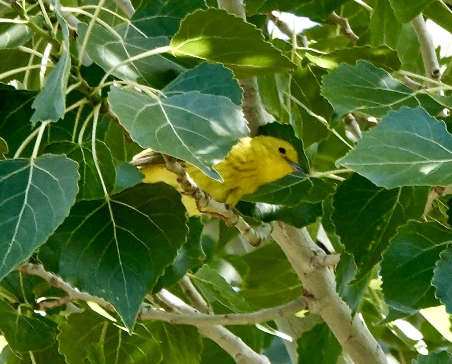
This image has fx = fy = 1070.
- what depth is the point at (259, 274) at
- 83.4 centimetres
- depth from camera for the green leaf seen at (118, 245)
- 56.0 centimetres
- Determine whether the thin twig seen at (224, 318) is positioned farther from the camera than the leaf stem seen at (94, 150).
- yes
- I'm trying to tell which is farther from the camera, the point at (62, 180) or the point at (362, 66).
- the point at (362, 66)
- Please estimate how far the leaf stem seen at (94, 150) lies from the point at (62, 180).
- 3.6 centimetres
- What's the depth of the point at (188, 86) in this frame?
- 55.5 centimetres
